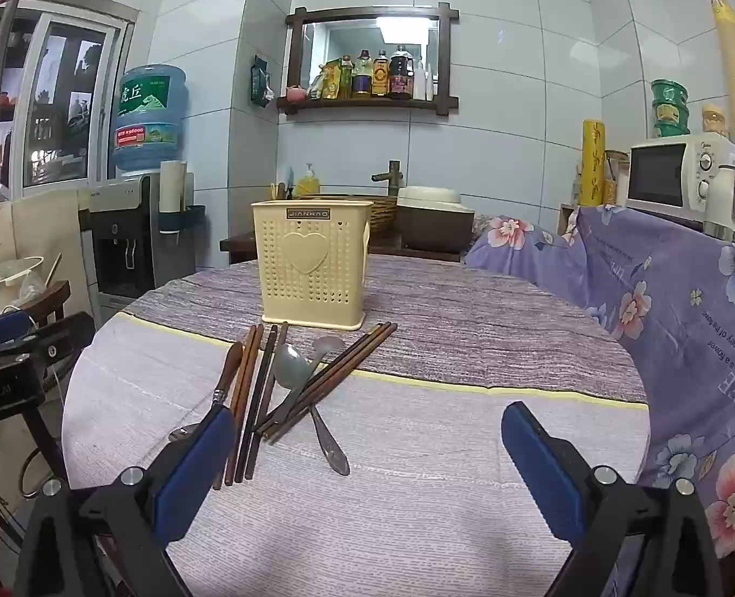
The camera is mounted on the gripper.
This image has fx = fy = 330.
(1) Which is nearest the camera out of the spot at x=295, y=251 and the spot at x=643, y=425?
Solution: the spot at x=643, y=425
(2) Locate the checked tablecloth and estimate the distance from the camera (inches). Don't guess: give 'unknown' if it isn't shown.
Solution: unknown
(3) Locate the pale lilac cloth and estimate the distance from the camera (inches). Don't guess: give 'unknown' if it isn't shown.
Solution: x=368, y=530, 6.0 inches
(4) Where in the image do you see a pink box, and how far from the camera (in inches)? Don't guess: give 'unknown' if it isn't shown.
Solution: unknown
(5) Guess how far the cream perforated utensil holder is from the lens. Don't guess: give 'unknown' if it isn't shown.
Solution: 15.4 inches
